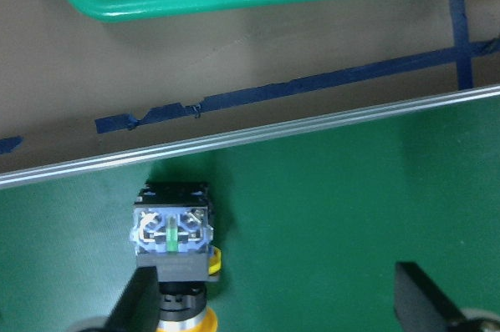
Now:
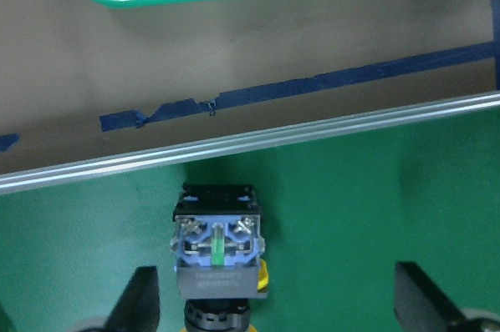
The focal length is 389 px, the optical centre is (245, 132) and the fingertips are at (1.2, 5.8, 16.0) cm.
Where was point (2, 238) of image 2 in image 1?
out of view
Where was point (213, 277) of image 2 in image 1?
[168, 262]
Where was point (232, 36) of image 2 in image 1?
[215, 45]
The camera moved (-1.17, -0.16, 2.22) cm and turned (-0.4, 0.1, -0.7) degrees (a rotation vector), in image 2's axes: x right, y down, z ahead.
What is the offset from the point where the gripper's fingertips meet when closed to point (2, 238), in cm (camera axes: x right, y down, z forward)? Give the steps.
Same point in image 1: out of view, so can't triangulate
Estimated depth ≈ 17.8 cm
Right of the camera = (x - centre x) * depth / focal length = (2 - 245) * 17.8 / 389 = -11.1 cm
Down from the camera = (y - centre y) * depth / focal length = (238 - 132) * 17.8 / 389 = 4.9 cm
Offset = (right, down, depth) - fingertips = (-11.1, 4.9, 17.8) - (1.2, 5.8, 16.0) = (-12.3, -0.9, 1.8) cm
If I closed now, would that point be between the fingertips? no
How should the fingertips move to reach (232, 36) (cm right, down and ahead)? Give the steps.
Same point in image 1: (215, 45)
Lens distortion: small
With the camera's turn undone = (215, 45) rotated by (0.4, -0.1, 0.7) degrees = (215, 42)
Shift in x = 215 - 232 = -17 px
Pixels from centre = 215 - 245 = -30 px
Depth = (focal length * move right - pixels from centre * move ahead) / shift = (389 * (-1.17) - (-30) * 2.22) / (-17) = (-455.13 - (-66.6)) / (-17) = -388.53 / (-17) = 22.9 cm
Right of the camera = (x - centre x) * depth / focal length = (232 - 245) * 22.9 / 389 = -0.8 cm
Down from the camera = (y - centre y) * depth / focal length = (36 - 132) * 22.9 / 389 = -5.7 cm
Offset = (right, down, depth) - fingertips = (-0.8, -5.7, 22.9) - (1.2, 5.8, 16.0) = (-2.0, -11.5, 6.9) cm
If I closed now, would that point be between the fingertips? no
